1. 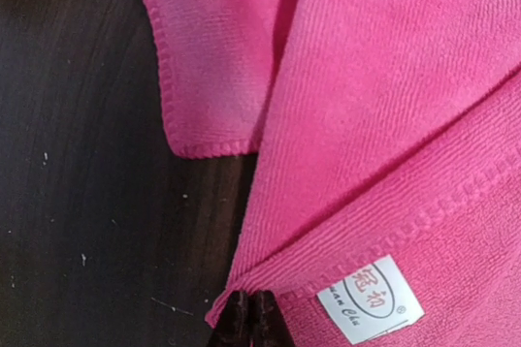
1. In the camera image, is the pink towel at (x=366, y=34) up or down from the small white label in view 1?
Up
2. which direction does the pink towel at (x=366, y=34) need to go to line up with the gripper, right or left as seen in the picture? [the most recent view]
Left
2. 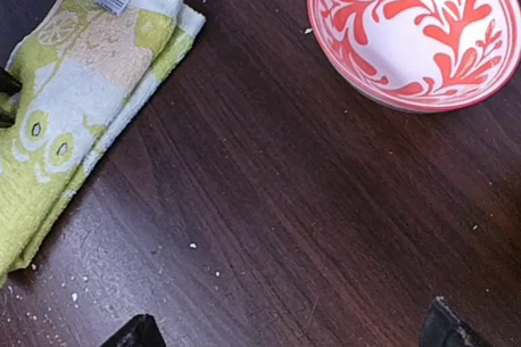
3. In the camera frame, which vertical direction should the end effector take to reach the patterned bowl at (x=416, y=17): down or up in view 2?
Up
